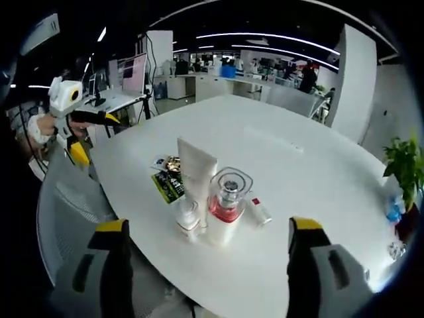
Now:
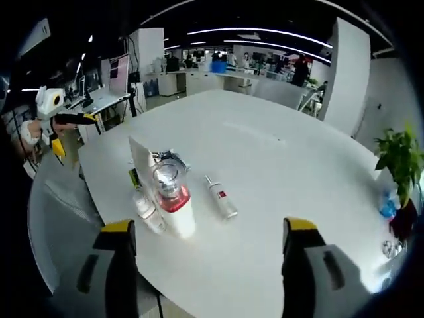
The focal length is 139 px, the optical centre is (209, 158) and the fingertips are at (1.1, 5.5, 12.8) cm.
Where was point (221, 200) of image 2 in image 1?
[256, 207]
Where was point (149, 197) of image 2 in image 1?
[198, 208]
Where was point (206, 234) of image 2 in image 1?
[241, 241]
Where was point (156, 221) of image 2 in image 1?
[196, 231]
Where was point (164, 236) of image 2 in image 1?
[199, 245]
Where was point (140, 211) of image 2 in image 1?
[184, 222]
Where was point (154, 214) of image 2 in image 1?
[197, 225]
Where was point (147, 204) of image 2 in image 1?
[194, 215]
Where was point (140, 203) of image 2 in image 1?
[187, 214]
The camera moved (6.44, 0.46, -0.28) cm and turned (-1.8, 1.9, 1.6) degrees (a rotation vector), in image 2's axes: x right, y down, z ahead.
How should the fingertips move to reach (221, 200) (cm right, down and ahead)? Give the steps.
Same point in image 1: (256, 207)
Lens distortion: too large to triangulate
Depth by eye ≈ 26.7 cm
Right of the camera ≈ 2.4 cm
Down from the camera ≈ 8.3 cm
Offset = (right, down, depth) - fingertips = (2.4, 8.3, 26.7) - (1.1, 5.5, 12.8) = (1.3, 2.8, 13.9) cm
Would closing now pinch that exact spot? no
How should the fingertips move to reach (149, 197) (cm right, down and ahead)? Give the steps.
Same point in image 1: (198, 208)
Lens distortion: too large to triangulate
Depth by eye ≈ 17.5 cm
Right of the camera ≈ -8.4 cm
Down from the camera ≈ 5.4 cm
Offset = (right, down, depth) - fingertips = (-8.4, 5.4, 17.5) - (1.1, 5.5, 12.8) = (-9.5, -0.1, 4.7) cm
Would closing now pinch that exact spot? no
